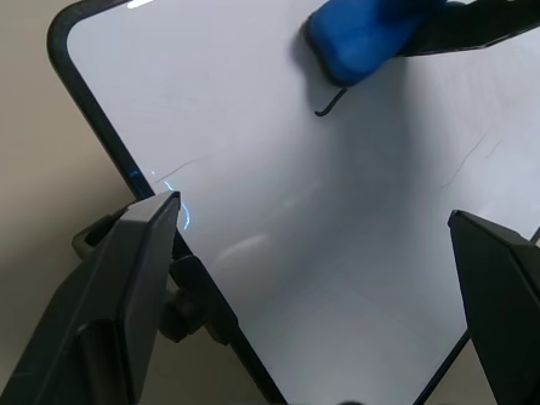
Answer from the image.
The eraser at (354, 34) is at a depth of nineteen centimetres.
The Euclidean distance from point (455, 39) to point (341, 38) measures five centimetres.
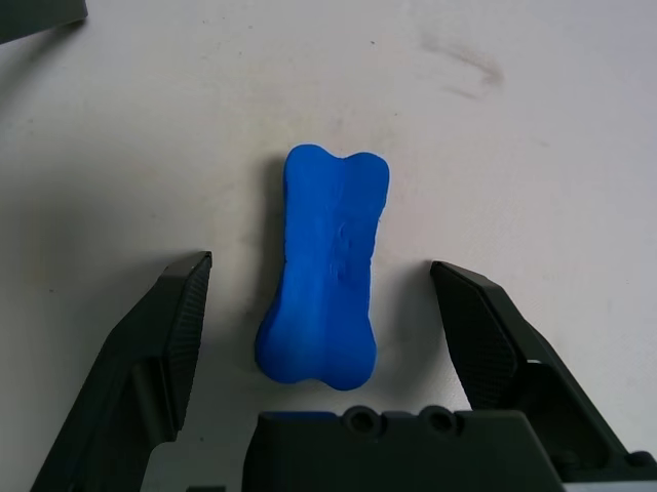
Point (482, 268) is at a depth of fifteen centimetres.
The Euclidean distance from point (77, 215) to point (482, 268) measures fifteen centimetres.
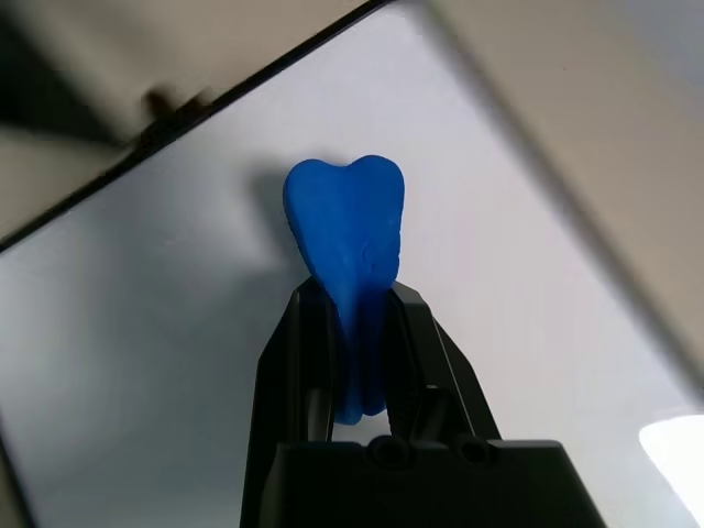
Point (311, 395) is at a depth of eight centimetres.
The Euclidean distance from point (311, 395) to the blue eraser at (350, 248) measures five centimetres.
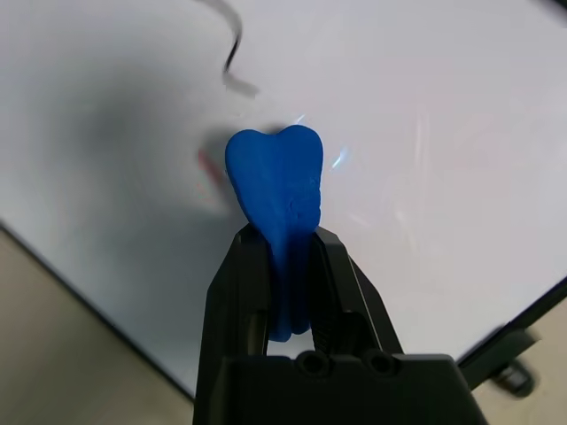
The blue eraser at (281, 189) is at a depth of twelve centimetres.
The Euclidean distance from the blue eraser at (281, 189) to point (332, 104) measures five centimetres.
